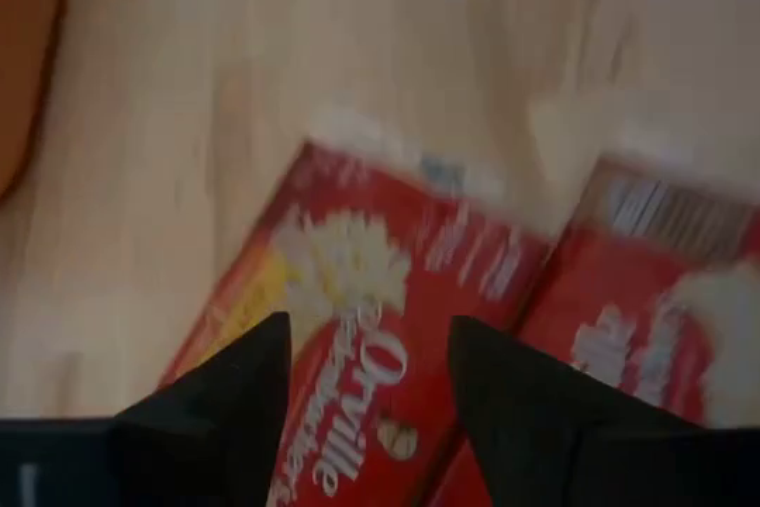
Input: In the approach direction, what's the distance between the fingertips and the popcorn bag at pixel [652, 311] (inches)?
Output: 0.8 in
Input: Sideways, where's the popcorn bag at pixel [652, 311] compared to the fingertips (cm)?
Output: 8.2 cm to the right
